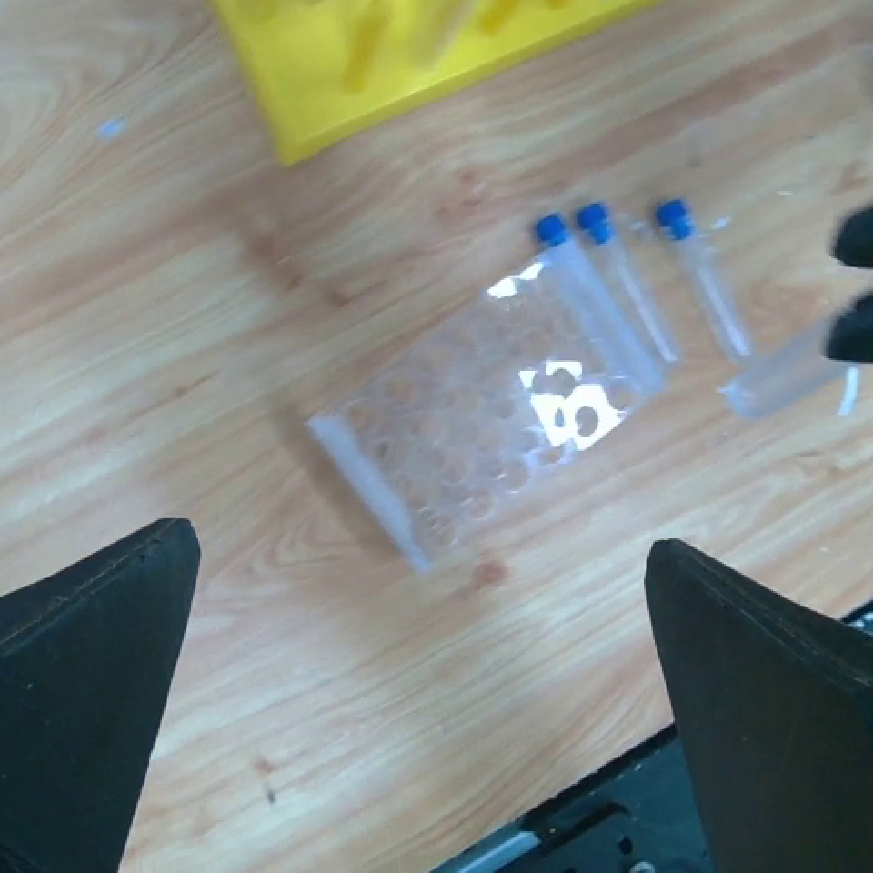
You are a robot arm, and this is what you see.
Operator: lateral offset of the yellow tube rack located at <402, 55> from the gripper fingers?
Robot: Left: 0.01 metres.
